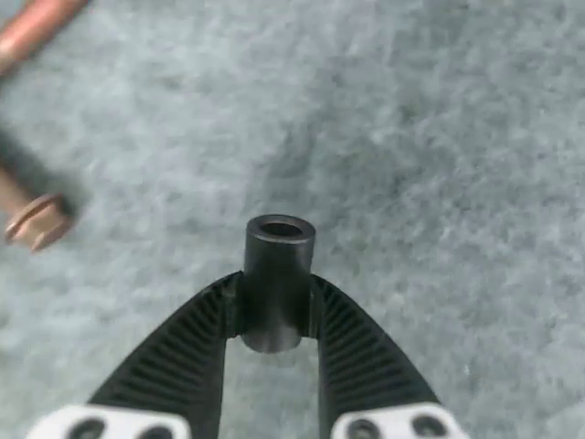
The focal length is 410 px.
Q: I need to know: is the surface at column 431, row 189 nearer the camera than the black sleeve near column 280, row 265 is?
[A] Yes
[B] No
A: [B] No
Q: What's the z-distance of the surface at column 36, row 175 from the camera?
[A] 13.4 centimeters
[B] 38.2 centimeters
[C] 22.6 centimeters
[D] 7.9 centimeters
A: [A] 13.4 centimeters
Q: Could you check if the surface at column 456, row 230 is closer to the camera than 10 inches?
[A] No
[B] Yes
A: [B] Yes
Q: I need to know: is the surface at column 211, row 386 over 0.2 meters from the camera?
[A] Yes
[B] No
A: [B] No
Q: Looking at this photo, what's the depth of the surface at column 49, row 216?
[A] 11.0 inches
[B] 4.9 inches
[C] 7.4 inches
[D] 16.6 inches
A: [B] 4.9 inches
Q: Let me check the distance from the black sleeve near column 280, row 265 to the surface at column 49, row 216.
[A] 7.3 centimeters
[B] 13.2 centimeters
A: [A] 7.3 centimeters
